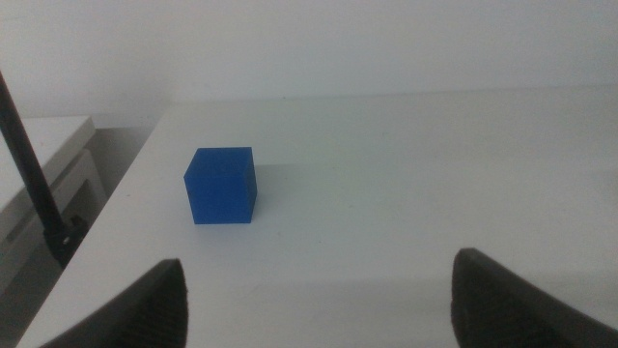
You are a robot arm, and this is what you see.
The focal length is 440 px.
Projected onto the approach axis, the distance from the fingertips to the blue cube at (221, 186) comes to 0.240 m.
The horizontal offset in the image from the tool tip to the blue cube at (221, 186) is 0.077 m left.
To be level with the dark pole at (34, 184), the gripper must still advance 0.276 m.
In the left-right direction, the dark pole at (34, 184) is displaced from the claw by 0.257 m left.
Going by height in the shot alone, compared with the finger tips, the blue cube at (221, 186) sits higher.
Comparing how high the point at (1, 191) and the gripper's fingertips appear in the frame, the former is higher.
